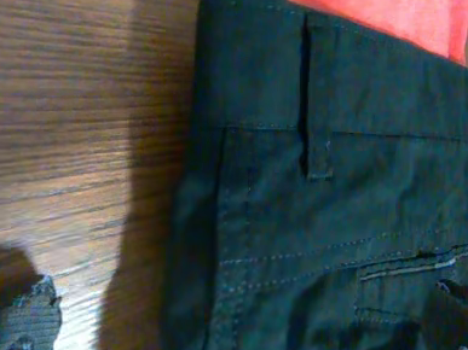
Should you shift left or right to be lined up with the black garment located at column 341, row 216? Right
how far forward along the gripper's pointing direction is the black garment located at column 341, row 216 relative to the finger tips 4.0 cm
